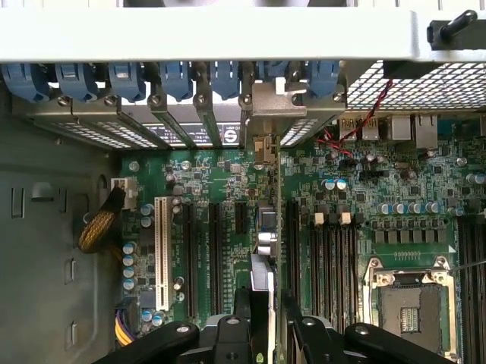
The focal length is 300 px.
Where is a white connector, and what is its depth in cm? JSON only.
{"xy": [161, 254], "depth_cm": 22.9}
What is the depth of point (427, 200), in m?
0.246
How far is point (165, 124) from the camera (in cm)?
16.0
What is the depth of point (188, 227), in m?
0.237
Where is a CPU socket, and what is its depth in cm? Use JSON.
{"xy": [406, 299], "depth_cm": 24.0}
